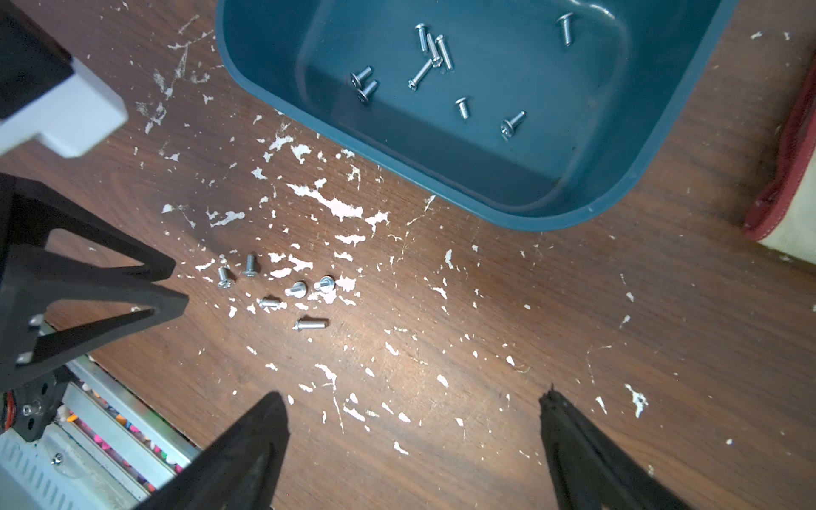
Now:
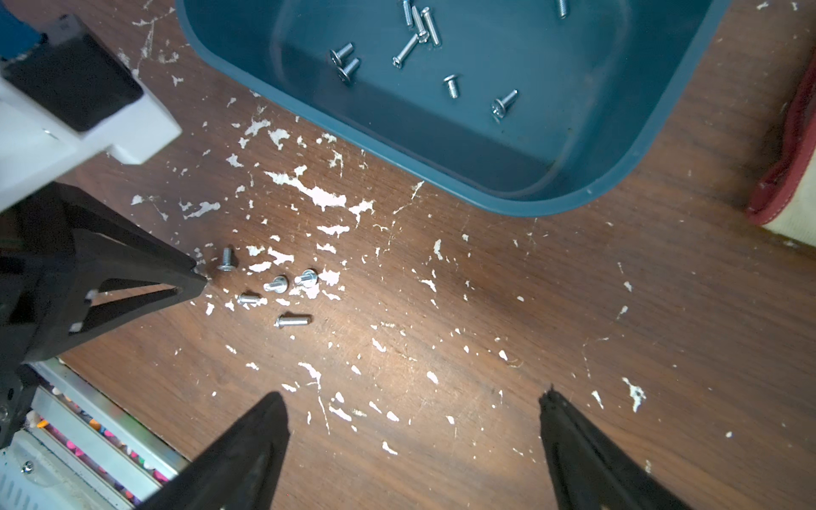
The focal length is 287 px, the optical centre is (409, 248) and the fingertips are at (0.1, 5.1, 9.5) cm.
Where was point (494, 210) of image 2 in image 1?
[501, 224]
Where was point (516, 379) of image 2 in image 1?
[523, 384]
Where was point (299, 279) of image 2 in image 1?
[317, 285]
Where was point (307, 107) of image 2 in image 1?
[325, 125]
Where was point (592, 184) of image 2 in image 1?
[593, 202]
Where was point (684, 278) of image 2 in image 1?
[684, 290]
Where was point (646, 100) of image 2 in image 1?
[645, 122]
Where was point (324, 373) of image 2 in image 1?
[339, 374]
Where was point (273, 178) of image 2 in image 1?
[295, 190]
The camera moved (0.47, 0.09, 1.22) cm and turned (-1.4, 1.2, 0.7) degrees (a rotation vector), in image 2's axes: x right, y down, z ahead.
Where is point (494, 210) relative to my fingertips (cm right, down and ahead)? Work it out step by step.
In image 1: (501, 224)
Lens distortion: small
Corrected for the turn = (501, 224) rotated by (1.4, -1.2, -0.7) degrees = (494, 216)
Disparity in y = 216 - 210 = 6 px, too small to triangulate
Estimated depth ≈ 11.9 cm
Right of the camera = (x - centre x) × depth / focal length = (494 - 409) × 11.9 / 287 = 3.5 cm
Down from the camera = (y - centre y) × depth / focal length = (210 - 248) × 11.9 / 287 = -1.6 cm
Offset = (right, down, depth) - fingertips = (3.5, -1.6, 11.9) - (0.1, 5.1, 9.5) = (3.4, -6.7, 2.4) cm
Between the fingers? no
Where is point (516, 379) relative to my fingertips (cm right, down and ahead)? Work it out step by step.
In image 1: (523, 384)
Lens distortion: small
Corrected for the turn = (523, 384) rotated by (1.4, -1.2, -0.7) degrees = (516, 373)
Disparity in y = 373 - 379 = -6 px, too small to triangulate
Estimated depth ≈ 17.9 cm
Right of the camera ≈ 6.7 cm
Down from the camera ≈ 7.7 cm
Offset = (right, down, depth) - fingertips = (6.7, 7.7, 17.9) - (0.1, 5.1, 9.5) = (6.6, 2.6, 8.4) cm
Between the fingers? no
